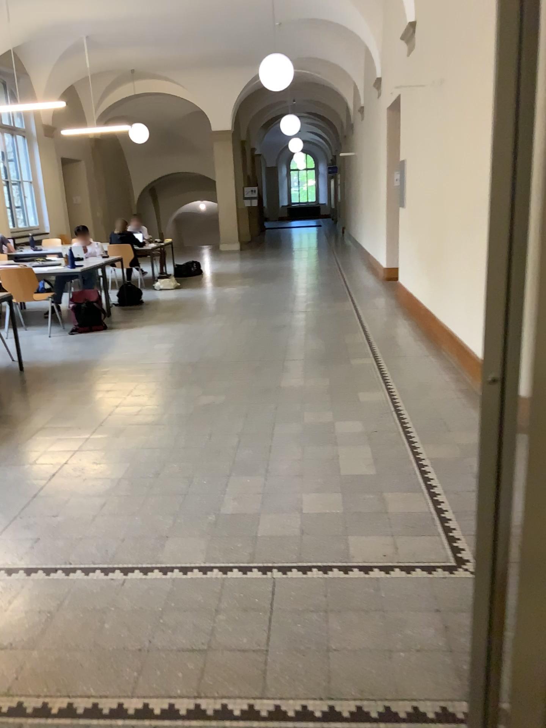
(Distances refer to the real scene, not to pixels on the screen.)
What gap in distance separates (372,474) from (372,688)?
4.85 feet

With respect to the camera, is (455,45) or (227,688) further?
(455,45)

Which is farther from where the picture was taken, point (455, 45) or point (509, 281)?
point (455, 45)

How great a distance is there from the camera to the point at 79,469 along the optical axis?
3.46m

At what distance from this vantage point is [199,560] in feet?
8.34

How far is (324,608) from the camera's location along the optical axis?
7.24 ft

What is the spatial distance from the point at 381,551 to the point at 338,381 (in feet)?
7.70

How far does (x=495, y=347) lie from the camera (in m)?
1.15

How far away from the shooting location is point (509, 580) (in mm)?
1147

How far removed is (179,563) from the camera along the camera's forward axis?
8.30 ft

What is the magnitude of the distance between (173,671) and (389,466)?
1751 millimetres

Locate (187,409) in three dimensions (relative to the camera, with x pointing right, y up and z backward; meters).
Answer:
(-0.61, -0.39, -4.36)

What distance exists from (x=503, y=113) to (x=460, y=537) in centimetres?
200

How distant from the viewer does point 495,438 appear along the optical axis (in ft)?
3.94

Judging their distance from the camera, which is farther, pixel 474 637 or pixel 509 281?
pixel 474 637

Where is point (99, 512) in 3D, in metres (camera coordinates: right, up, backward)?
(-0.85, -0.77, -2.98)

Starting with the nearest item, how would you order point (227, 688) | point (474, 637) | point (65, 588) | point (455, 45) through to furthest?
point (474, 637) < point (227, 688) < point (65, 588) < point (455, 45)

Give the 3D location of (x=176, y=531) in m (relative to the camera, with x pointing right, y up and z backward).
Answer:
(-0.44, -0.80, -2.77)

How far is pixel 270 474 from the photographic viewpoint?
3309 millimetres

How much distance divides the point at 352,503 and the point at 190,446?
1.19 meters

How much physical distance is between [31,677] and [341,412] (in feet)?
8.69

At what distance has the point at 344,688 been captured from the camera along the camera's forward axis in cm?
185

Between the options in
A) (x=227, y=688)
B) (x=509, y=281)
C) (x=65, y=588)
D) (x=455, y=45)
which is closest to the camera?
(x=509, y=281)
